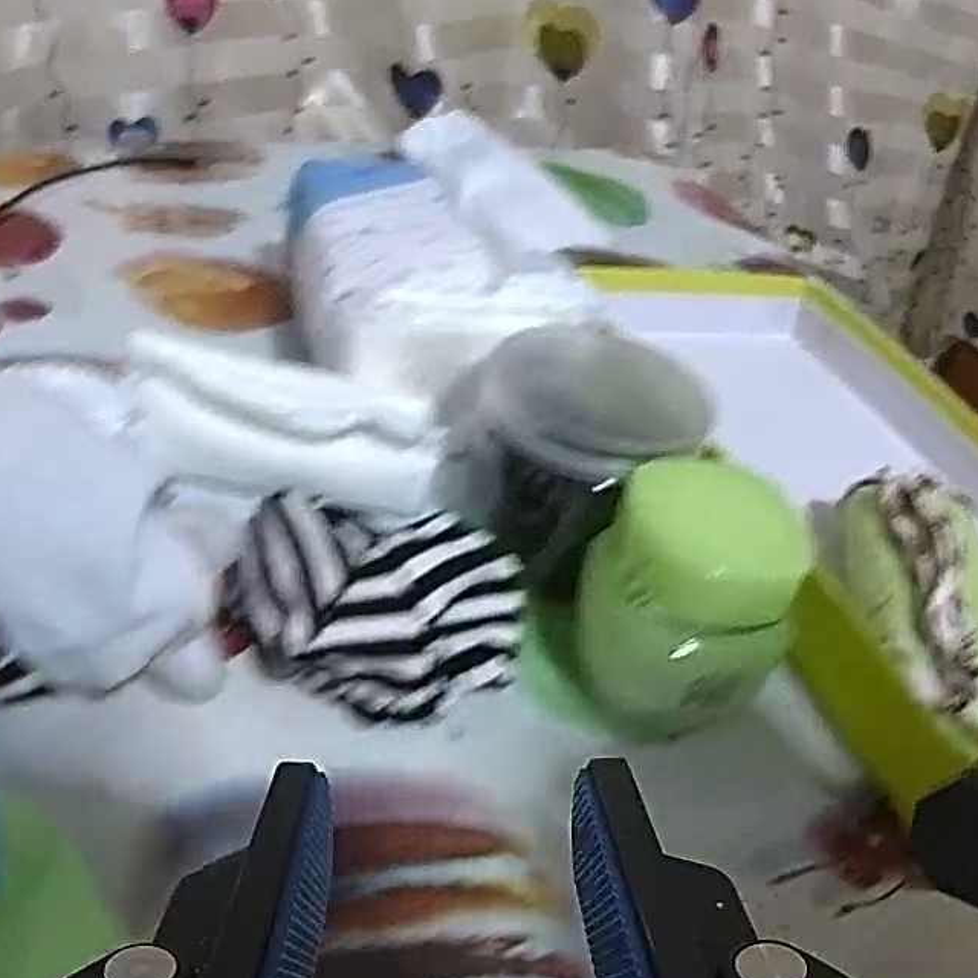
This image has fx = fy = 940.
If the robot picked up the wipes pack and carried it over to the black-and-white striped cloth at 373,608, would it move up or down in the image?
=> Down.
To get to the black-and-white striped cloth at 373,608, must the green jar move right or left in the picture?
=> Left.
Which horizontal direction does the wipes pack take toward the green jar in this image, right or left?
=> Right.
